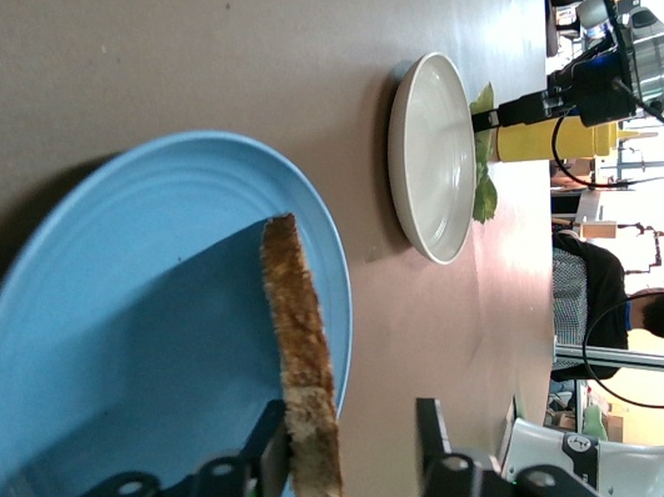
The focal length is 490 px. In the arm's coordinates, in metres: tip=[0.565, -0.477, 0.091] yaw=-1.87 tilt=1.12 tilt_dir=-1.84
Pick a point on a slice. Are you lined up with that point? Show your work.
Slice: at (300, 373)
Where the gripper would land, going straight down: (159, 385)
Offset right in the picture: about -0.013 m (measured parallel to the ground, though from here the point appears right of the landing spot)
Offset up in the picture: about 0.020 m
Picture right, in the arm's axes = (cos(yaw), sin(yaw)) = (cos(-1.87), sin(-1.87)) = (-0.295, -0.956)
Picture up, in the arm's axes = (-sin(yaw), cos(yaw)) = (0.956, -0.295)
Move = offset right * picture right + offset up * picture up = -0.013 * (-0.295, -0.956) + 0.020 * (0.956, -0.295) = (0.023, 0.007) m
Target = tip + move = (0.565, -0.477) + (0.023, 0.007) = (0.588, -0.470) m
Distance to move = sqrt(0.023^2 + 0.007^2) = 0.024 m
Lined up (within 0.02 m)? 0.024 >= 0.02, so no
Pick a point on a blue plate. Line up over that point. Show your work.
Blue plate: at (131, 312)
Where the gripper would land, going straight down: (159, 385)
Offset right in the picture: about -0.011 m
Offset up in the picture: about 0.033 m
Picture right, in the arm's axes = (cos(yaw), sin(yaw)) = (cos(-1.87), sin(-1.87)) = (-0.295, -0.956)
Picture up, in the arm's axes = (-sin(yaw), cos(yaw)) = (0.956, -0.295)
Move = offset right * picture right + offset up * picture up = -0.011 * (-0.295, -0.956) + 0.033 * (0.956, -0.295) = (0.035, 0.001) m
Target = tip + move = (0.565, -0.477) + (0.035, 0.001) = (0.600, -0.476) m
Distance to move = sqrt(0.035^2 + 0.001^2) = 0.035 m
Lined up before the move (within 0.02 m)? 0.035 >= 0.02, so no
